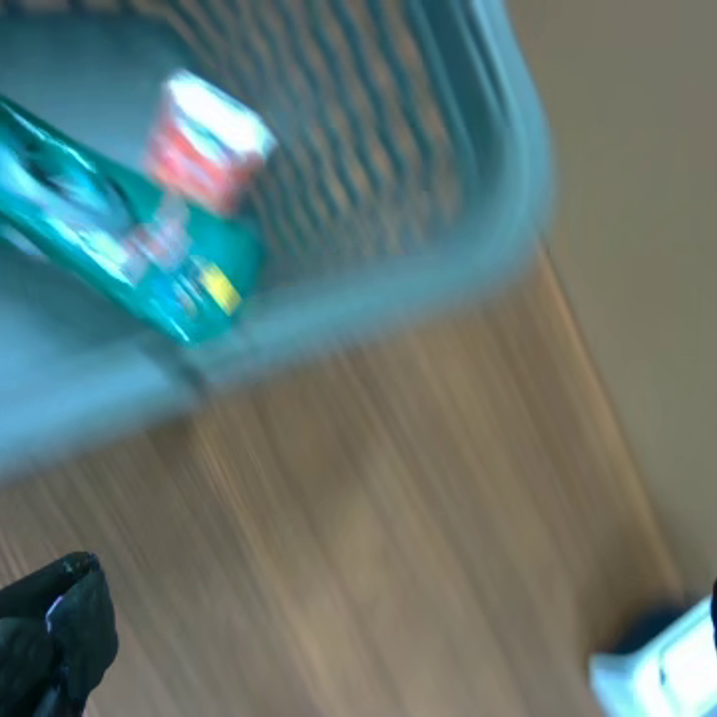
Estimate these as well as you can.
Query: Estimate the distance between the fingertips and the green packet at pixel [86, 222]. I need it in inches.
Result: Straight-line range from the fingertips to the green packet at pixel [86, 222]: 14.0 inches.
